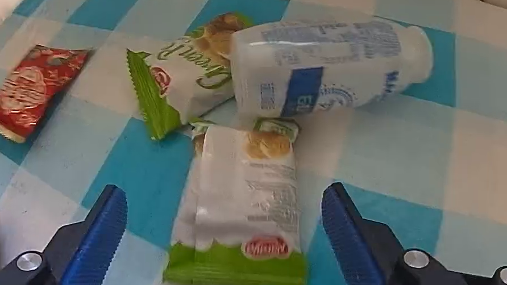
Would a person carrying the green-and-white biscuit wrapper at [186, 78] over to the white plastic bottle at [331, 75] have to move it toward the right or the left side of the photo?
Right.
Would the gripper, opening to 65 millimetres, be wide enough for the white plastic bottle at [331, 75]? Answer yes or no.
Yes.
